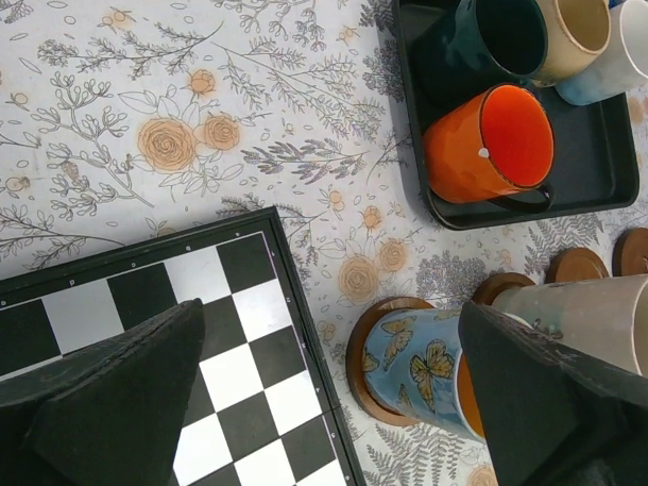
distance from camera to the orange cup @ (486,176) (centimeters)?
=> It's roughly 36.9 centimeters from the lens.
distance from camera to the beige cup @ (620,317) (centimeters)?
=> It's roughly 32.1 centimeters from the lens.
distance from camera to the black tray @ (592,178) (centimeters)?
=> It's roughly 55.5 centimeters from the lens.
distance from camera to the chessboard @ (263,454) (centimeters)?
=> It's roughly 31.6 centimeters from the lens.
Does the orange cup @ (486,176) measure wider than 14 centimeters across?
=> No.
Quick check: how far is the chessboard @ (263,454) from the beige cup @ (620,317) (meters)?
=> They're about 0.269 meters apart.
